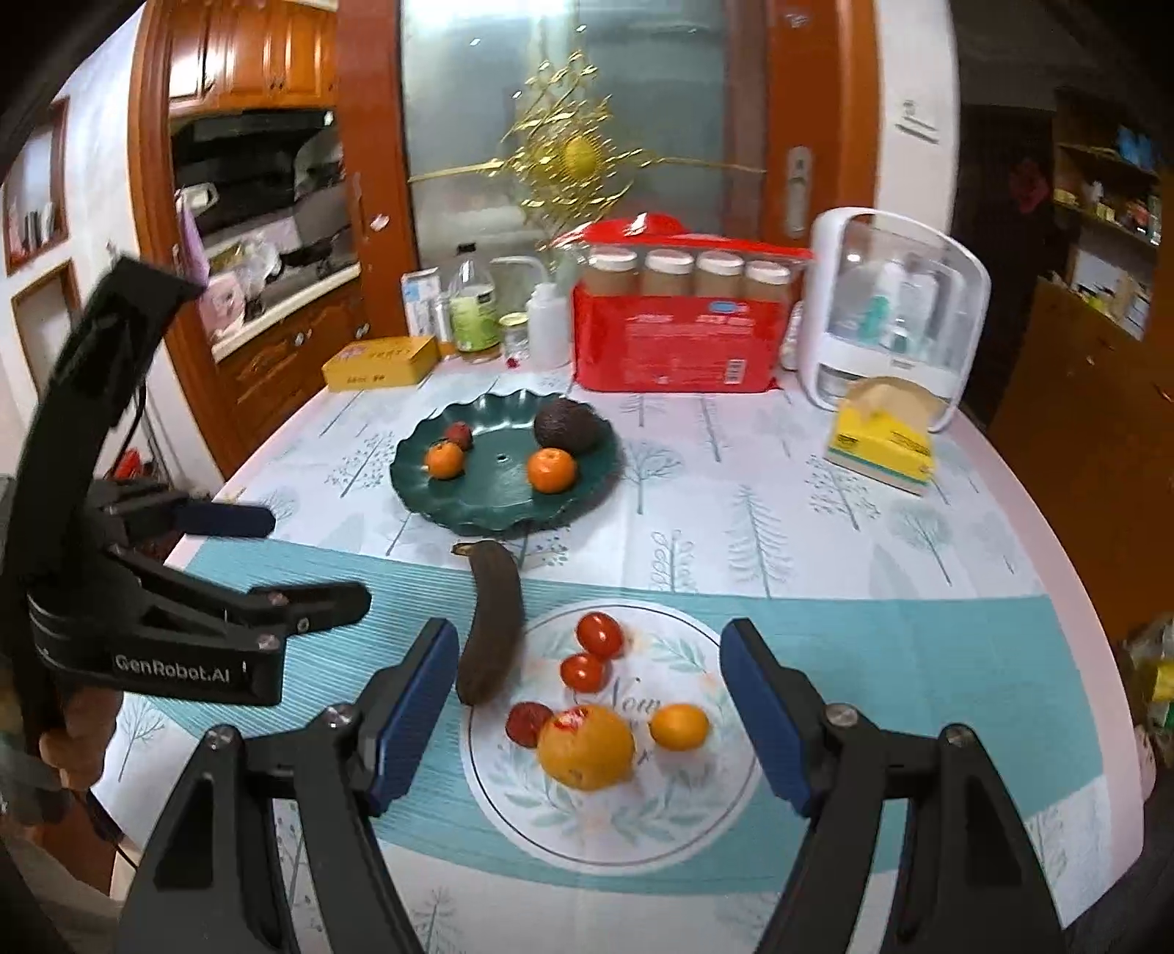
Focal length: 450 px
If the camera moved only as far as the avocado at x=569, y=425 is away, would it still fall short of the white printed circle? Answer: No
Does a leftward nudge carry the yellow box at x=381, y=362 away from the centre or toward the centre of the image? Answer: Away from the centre
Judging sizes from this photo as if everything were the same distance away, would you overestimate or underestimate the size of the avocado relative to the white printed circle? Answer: Underestimate
